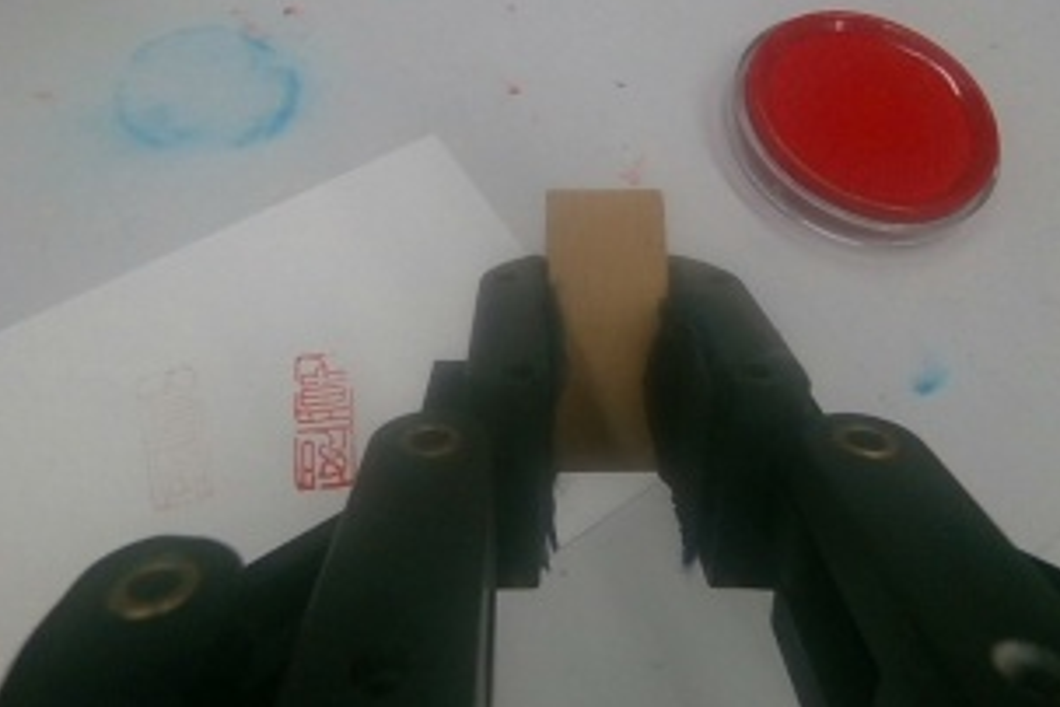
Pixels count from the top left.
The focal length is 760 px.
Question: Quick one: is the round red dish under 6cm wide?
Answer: no

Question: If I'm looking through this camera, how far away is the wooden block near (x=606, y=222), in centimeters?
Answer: I'd say 11.1cm.

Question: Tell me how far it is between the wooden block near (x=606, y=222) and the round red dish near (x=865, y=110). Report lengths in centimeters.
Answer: That's roughly 14.6cm.

